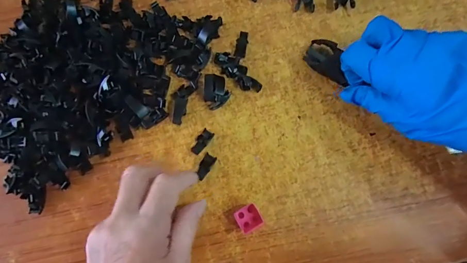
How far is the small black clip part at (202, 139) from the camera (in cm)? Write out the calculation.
Opposite edges: (209, 131), (193, 153)
Actual span ≈ 2.7 cm
Span in the image = √((209 - 193)² + (153 - 131)²) = 27 px
Focal length ≈ 300 px
Distance from the camera = focal length × actual span / span in the image = 300 × 2.7 / 27 = 30.0 cm
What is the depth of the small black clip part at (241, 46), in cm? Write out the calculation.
Opposite edges: (245, 31), (239, 58)
Actual span ≈ 2.8 cm
Span in the image = √((245 - 239)² + (58 - 31)²) = 28 px
Distance from the camera = focal length × actual span / span in the image = 300 × 2.8 / 28 = 30.0 cm
